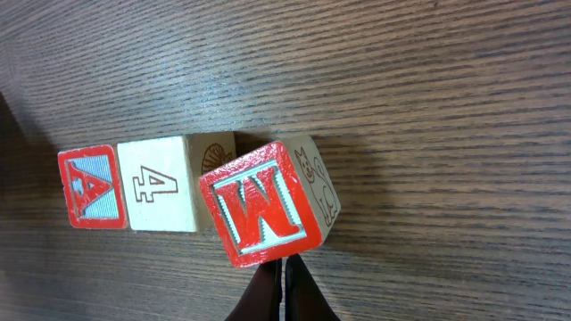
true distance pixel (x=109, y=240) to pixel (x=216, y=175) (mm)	102
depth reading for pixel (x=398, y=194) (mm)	95
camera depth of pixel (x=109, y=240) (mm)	146
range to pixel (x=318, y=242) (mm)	74
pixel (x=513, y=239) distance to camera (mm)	86
